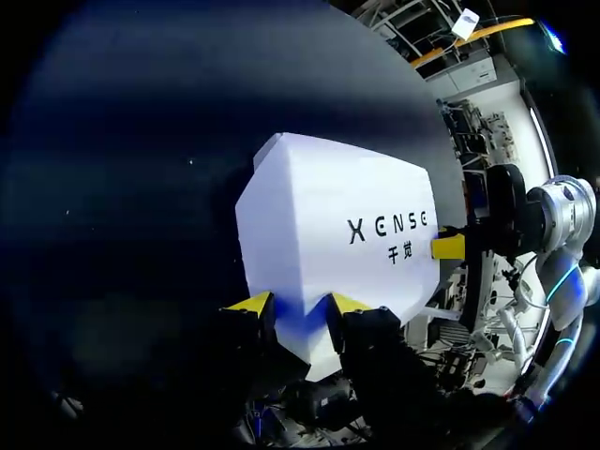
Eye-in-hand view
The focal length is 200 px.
(1) need distance the box at (x=337, y=226) to the surface at (x=443, y=274)
Round it.
Solution: 35 centimetres
(2) What's the spatial distance between the surface at (x=421, y=70) and the surface at (x=465, y=174)? Round it.
Solution: 226 centimetres
(3) is the box at (x=337, y=226) closer than 5.2 centimetres to the camera
Solution: no
(4) Need depth of the surface at (x=180, y=217) from the camera. Round it.
Solution: 10 centimetres
(5) The surface at (x=465, y=174) or the surface at (x=284, y=284): which one is farther away from the camera?
Solution: the surface at (x=465, y=174)
(6) Compute the depth of the surface at (x=421, y=70) in camera coordinates. Round it.
Solution: 237 centimetres
(7) How much more remote from the camera is the surface at (x=435, y=321) than the surface at (x=309, y=55)? Round it.
Solution: 109 centimetres
(8) Give me the direct distance from the surface at (x=309, y=55) to the surface at (x=180, y=217). Round it.
Solution: 23 centimetres
